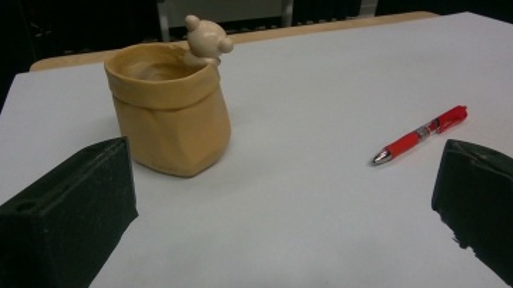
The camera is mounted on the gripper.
<question>wondering how long the tan pot is
I need it in centimetres.</question>
<answer>10.8</answer>
<question>open gripper how much for the tan pot (centimetres)?</question>
<answer>7.5</answer>
<question>please estimate depth for the tan pot
I need it in centimetres.</question>
<answer>19.6</answer>
